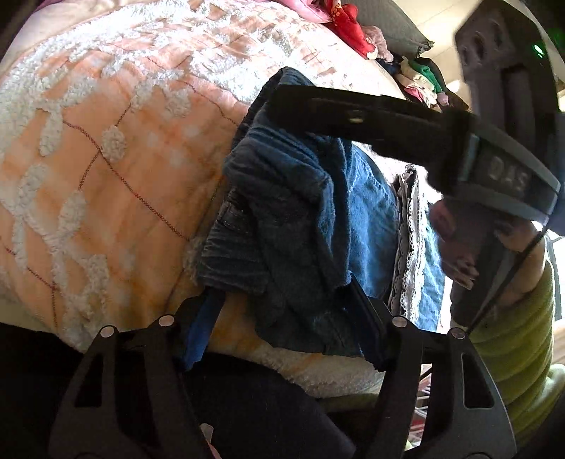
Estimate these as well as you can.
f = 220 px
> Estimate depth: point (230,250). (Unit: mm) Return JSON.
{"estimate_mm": 95}
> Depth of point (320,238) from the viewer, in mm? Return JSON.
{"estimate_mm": 89}
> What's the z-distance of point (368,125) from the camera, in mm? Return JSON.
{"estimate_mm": 61}
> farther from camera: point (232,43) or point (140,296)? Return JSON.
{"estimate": "point (232,43)"}
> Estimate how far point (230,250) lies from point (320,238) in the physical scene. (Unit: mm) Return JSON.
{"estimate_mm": 40}
